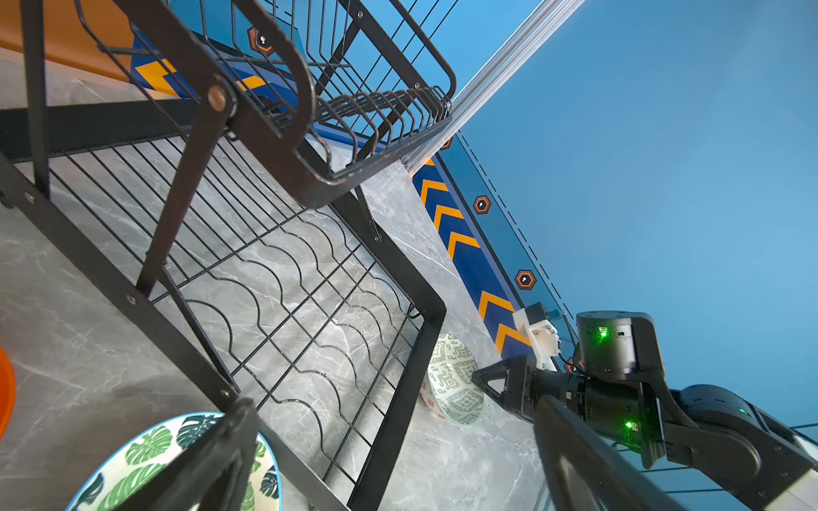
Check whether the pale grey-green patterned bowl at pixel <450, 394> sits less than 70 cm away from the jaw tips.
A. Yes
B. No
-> A.
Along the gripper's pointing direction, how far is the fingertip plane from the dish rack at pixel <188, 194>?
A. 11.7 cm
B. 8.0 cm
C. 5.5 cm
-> B.
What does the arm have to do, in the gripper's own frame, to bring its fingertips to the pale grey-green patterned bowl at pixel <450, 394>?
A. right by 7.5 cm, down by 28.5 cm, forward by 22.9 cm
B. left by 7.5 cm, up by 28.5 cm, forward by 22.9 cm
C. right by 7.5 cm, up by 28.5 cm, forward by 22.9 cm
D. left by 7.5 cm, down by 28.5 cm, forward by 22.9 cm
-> A.
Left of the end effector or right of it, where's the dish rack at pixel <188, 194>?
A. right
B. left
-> B.
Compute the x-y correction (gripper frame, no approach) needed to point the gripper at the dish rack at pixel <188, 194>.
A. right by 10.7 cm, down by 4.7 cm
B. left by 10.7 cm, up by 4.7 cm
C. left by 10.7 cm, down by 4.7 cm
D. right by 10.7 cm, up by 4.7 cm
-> B.
